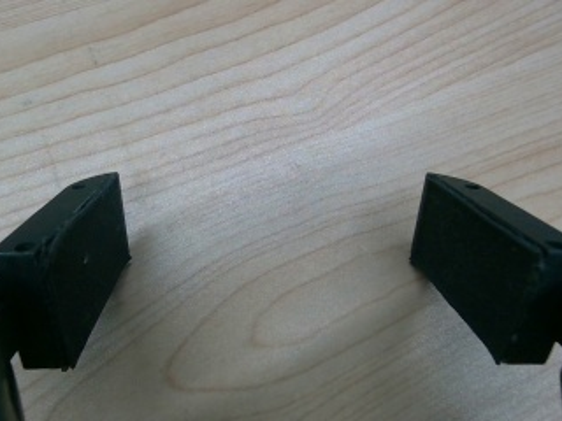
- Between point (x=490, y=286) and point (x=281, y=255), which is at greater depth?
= point (x=281, y=255)
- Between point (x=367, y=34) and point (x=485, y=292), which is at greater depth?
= point (x=367, y=34)
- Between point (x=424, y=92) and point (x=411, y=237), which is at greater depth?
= point (x=424, y=92)
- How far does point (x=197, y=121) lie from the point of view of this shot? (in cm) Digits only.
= 11.9
